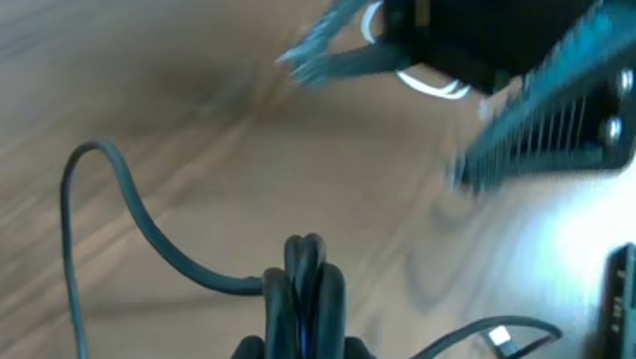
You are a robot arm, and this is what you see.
distance from camera to point (412,16)? ~268 millimeters
Quick one: depth of point (112,18)? ~536 millimeters
Point (412,16) is how far from point (362,235)? ~264 millimeters
does point (335,206) sit further than 1100 millimeters away from the lens
Answer yes or no. no
How far is it from point (335,206) over to point (99,0)? ~308 millimeters
